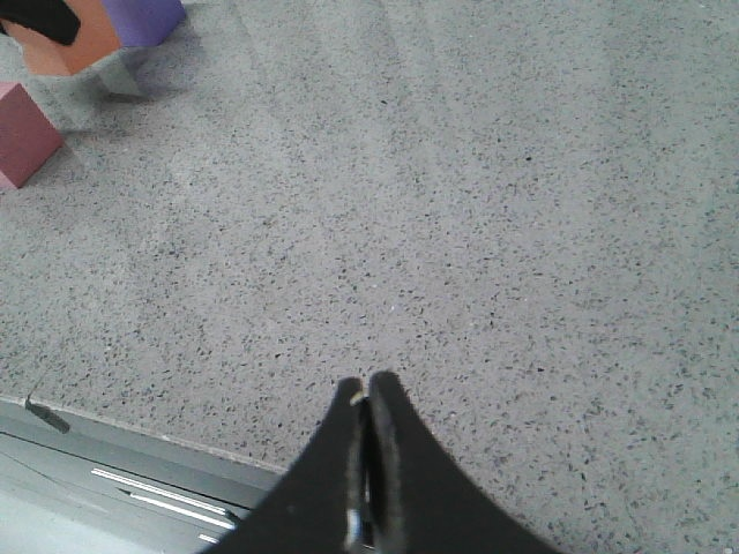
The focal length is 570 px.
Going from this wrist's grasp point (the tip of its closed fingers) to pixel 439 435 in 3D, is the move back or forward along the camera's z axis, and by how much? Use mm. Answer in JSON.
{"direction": "forward", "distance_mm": 133}

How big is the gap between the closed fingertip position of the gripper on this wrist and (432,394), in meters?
0.15

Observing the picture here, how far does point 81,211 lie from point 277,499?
0.41 m

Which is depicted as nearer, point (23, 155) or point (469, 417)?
point (469, 417)

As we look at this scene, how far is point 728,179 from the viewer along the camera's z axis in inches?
11.99

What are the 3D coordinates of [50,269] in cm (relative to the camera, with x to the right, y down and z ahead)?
(-21.2, 0.4, 38.5)

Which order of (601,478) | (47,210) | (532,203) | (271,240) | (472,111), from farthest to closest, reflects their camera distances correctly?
(47,210), (472,111), (271,240), (532,203), (601,478)

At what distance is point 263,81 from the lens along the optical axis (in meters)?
0.48

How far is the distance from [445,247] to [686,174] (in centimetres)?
13.6

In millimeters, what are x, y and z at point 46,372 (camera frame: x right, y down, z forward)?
(-182, 62, 327)

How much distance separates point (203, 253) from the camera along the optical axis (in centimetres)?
36.1

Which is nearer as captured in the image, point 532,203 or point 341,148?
point 532,203

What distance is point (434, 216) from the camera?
336mm

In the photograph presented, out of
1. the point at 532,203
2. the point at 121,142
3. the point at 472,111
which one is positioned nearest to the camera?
the point at 532,203

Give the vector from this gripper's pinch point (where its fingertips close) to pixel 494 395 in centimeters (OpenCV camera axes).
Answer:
(5.5, 2.7, 14.0)

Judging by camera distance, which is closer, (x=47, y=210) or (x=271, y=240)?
(x=271, y=240)

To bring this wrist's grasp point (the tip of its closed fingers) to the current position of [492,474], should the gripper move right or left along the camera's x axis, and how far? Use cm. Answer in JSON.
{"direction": "right", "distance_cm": 4.9}

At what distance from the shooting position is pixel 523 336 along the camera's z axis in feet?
0.89

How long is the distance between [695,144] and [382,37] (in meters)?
0.27

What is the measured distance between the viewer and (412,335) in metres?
0.29

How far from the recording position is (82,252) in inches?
15.33

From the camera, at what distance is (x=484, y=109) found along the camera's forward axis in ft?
1.28

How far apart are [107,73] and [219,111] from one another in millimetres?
170

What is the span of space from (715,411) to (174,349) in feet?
0.86

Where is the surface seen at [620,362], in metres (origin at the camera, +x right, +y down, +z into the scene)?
(0.112, 0.044, 0.253)

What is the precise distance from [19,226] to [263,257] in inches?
8.32

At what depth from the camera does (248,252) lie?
35.2 cm
